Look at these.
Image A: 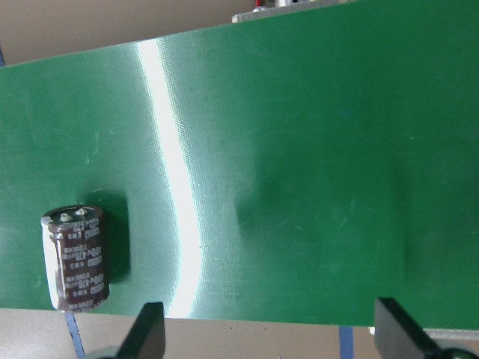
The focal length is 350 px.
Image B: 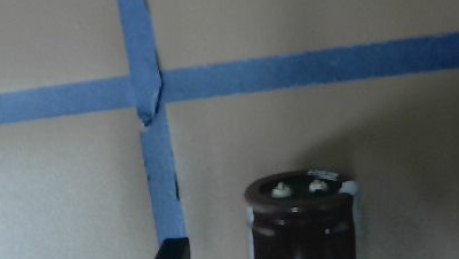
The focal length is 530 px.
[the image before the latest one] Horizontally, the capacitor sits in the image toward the left.
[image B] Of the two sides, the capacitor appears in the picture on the right.
